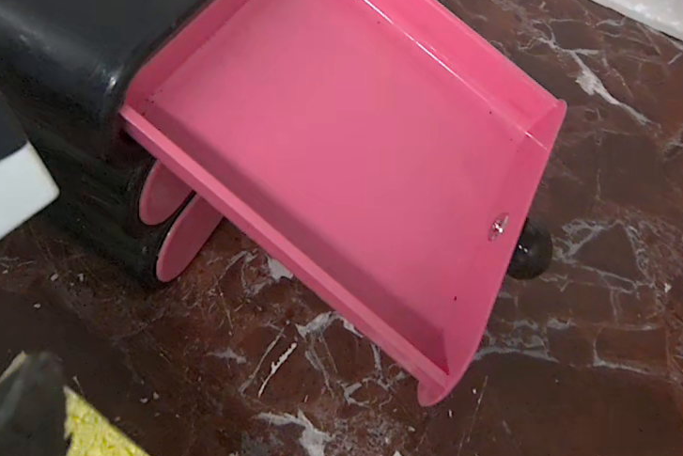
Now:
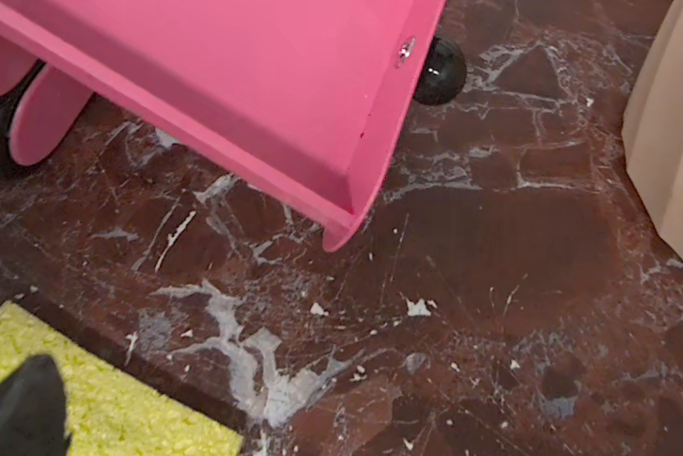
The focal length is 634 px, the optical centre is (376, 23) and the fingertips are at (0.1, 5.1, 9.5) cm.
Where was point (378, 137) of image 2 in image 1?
[472, 304]
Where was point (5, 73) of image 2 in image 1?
[167, 204]
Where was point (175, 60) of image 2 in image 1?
[310, 215]
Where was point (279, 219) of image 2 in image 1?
[369, 363]
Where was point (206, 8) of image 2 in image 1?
[337, 172]
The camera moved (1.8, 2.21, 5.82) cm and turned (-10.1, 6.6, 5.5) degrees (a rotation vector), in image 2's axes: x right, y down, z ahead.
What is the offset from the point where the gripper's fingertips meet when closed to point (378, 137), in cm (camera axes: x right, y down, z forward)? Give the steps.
In image 1: (472, 304)
Lens distortion: small
Corrected for the turn = (472, 304) rotated by (10.1, -6.6, -5.5) degrees = (414, 170)
Shift in x = 414 - 378 = 36 px
Pixels from centre = 414 - 376 = 38 px
Depth = (focal length × move right - pixels from centre × move ahead) / shift = (634 × 1.8 - 38 × 5.82) / 36 = (1141.2 - 221.16) / 36 = 920.04 / 36 = 25.6 cm
Right of the camera ≈ 0.1 cm
Down from the camera ≈ 4.3 cm
Offset = (right, down, depth) - fingertips = (0.1, 4.3, 25.6) - (0.1, 5.1, 9.5) = (0.0, -0.8, 16.1) cm
Would closing now pinch that exact spot? no
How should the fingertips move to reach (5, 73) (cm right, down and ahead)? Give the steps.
In image 1: (167, 204)
Lens distortion: small
Corrected for the turn = (167, 204) rotated by (10.1, -6.6, -5.5) degrees = (106, 116)
Shift in x = 106 - 5 = 101 px
Pixels from centre = 106 - 376 = -270 px
Depth = (focal length × move right - pixels from centre × move ahead) / shift = (634 × 1.8 - (-270) × 5.82) / 101 = (1141.2 - (-1571.4)) / 101 = 2712.6 / 101 = 26.9 cm
Right of the camera = (x - centre x) × depth / focal length = (5 - 376) × 26.9 / 634 = -15.7 cm
Down from the camera = (y - centre y) × depth / focal length = (73 - 23) × 26.9 / 634 = 2.1 cm
Offset = (right, down, depth) - fingertips = (-15.7, 2.1, 26.9) - (0.1, 5.1, 9.5) = (-15.8, -3.0, 17.4) cm
Would closing now pinch that exact spot? no
